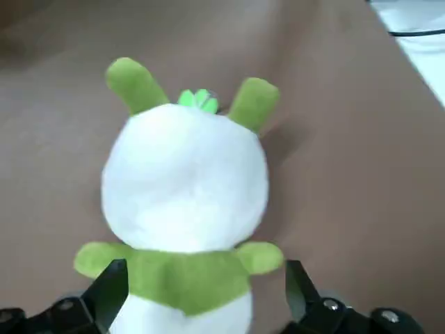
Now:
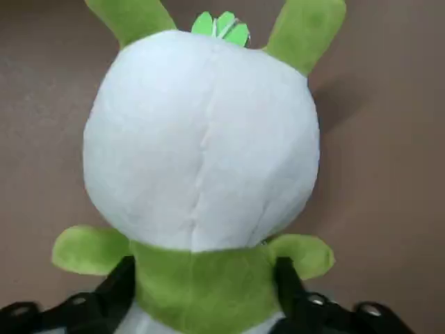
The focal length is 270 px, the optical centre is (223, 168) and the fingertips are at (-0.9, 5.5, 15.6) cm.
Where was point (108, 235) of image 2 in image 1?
[117, 246]
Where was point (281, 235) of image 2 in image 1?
[246, 243]
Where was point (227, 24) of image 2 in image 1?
[203, 98]
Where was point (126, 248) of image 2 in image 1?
[130, 254]
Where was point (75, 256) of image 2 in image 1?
[91, 263]
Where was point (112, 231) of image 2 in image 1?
[120, 243]
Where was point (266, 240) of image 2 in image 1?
[235, 246]
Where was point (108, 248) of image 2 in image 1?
[116, 255]
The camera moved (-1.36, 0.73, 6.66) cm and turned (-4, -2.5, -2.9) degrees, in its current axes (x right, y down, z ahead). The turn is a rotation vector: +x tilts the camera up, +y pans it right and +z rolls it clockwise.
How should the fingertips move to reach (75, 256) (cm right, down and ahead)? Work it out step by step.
In image 1: (91, 263)
Lens distortion: small
Without the rotation = (91, 263) rotated by (4, 2.5, 2.9) degrees = (104, 234)
Shift in x = 104 - 75 = 29 px
Pixels from centre = 104 - 223 = -119 px
Depth = (focal length * move right - pixels from centre * move ahead) / shift = (270 * (-1.36) - (-119) * 6.66) / 29 = (-367.2 - (-792.54)) / 29 = 425.34 / 29 = 14.7 cm
Right of the camera = (x - centre x) * depth / focal length = (75 - 223) * 14.7 / 270 = -8.1 cm
Down from the camera = (y - centre y) * depth / focal length = (256 - 168) * 14.7 / 270 = 4.8 cm
Offset = (right, down, depth) - fingertips = (-8.1, 4.8, 14.7) - (-0.9, 5.5, 15.6) = (-7.2, -0.7, -0.9) cm
Between the fingers? no
